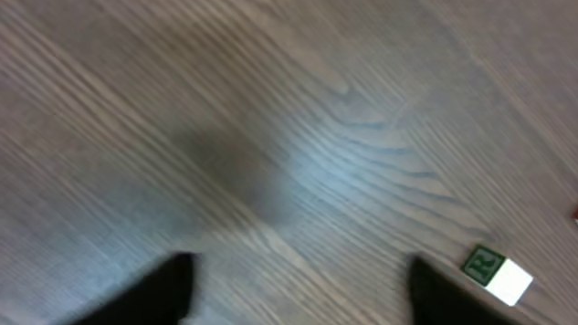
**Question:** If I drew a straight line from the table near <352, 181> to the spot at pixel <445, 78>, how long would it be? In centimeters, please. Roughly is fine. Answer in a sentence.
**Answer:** The distance is about 11 cm.

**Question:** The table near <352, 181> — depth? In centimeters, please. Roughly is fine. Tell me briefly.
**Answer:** 24 cm.

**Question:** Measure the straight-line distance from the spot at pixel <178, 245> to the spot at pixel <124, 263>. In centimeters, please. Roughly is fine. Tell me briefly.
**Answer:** Looks like 4 cm.

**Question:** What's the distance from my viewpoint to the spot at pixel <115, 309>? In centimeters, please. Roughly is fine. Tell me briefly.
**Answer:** 7 cm.

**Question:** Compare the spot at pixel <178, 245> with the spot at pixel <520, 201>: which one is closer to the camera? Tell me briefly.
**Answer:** Looks like the spot at pixel <178, 245>.

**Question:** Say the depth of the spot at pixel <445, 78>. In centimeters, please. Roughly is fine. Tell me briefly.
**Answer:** Depth: 24 cm.

